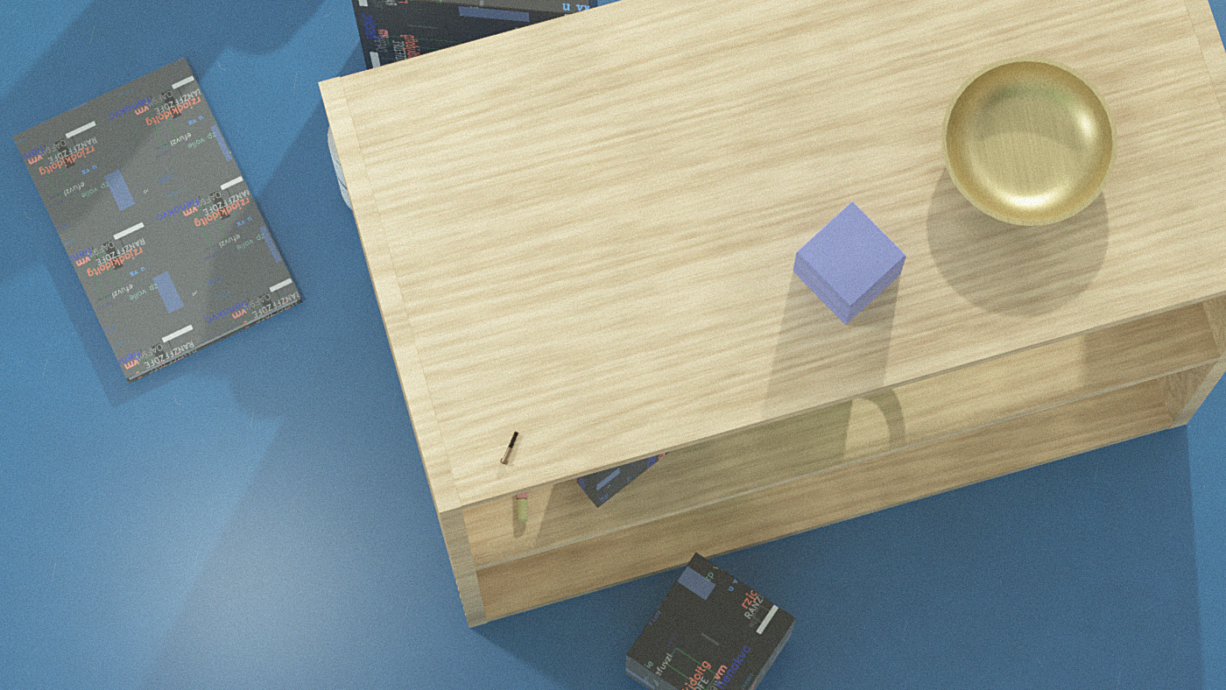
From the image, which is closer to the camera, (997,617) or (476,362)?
(476,362)

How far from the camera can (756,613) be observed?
2.434 meters

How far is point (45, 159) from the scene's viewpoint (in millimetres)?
2585

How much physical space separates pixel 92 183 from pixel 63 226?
37mm

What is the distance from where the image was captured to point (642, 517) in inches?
91.15

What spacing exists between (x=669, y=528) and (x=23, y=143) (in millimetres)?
537

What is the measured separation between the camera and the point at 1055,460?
8.365ft

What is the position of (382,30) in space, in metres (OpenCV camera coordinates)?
(-0.158, -0.215, 2.487)

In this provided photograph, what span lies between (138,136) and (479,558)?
1.549 feet

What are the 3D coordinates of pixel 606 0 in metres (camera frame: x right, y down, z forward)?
(-0.005, -0.249, 2.630)

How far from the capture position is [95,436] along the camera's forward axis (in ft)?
8.386

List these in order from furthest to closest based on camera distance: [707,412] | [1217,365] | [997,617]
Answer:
1. [997,617]
2. [1217,365]
3. [707,412]

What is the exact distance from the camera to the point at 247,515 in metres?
2.543

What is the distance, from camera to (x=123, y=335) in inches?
100.61

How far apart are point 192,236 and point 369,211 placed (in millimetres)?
456

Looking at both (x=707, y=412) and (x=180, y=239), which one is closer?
(x=707, y=412)

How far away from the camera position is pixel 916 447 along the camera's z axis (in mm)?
2540

